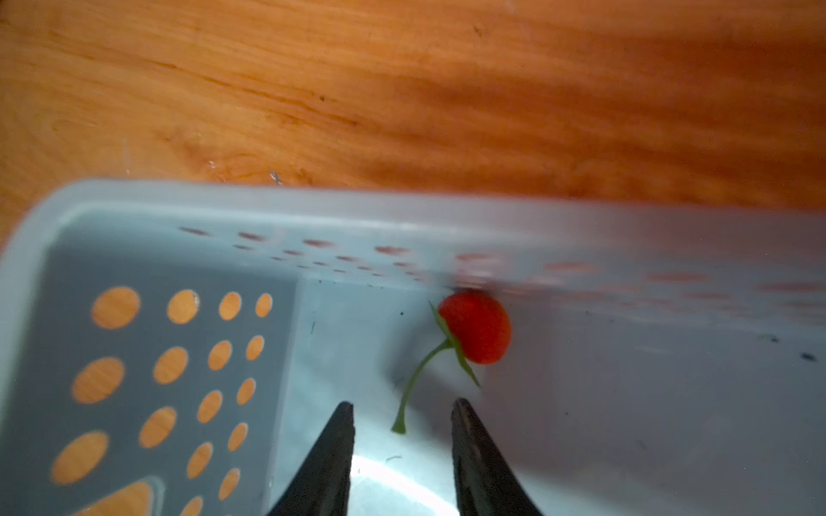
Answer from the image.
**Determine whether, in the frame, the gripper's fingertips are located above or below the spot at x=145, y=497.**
Above

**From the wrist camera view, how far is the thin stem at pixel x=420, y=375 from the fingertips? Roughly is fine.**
Roughly 2 cm

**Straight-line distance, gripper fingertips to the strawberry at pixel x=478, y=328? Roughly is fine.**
Roughly 4 cm

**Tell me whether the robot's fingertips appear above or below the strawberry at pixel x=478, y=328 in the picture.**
Below

